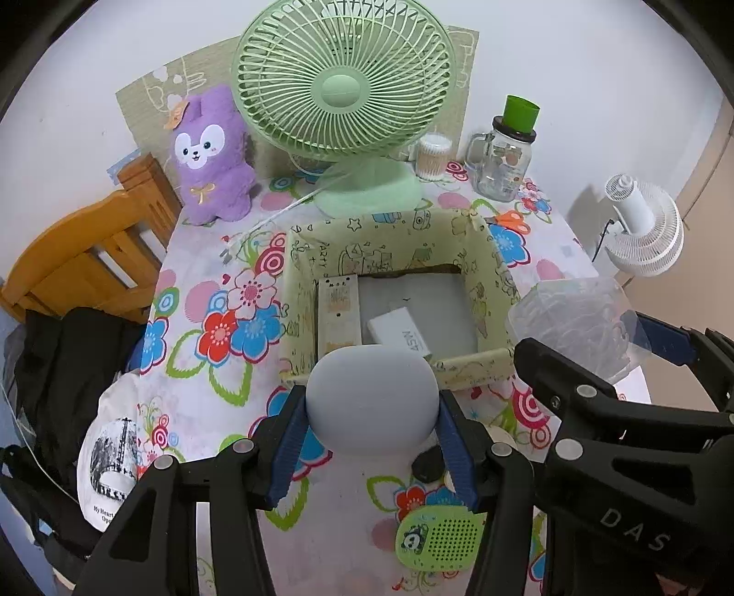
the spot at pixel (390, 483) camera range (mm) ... 234
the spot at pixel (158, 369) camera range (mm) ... 283
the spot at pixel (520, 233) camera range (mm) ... 385
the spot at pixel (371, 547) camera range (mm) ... 202
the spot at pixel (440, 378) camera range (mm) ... 204
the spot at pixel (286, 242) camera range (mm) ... 244
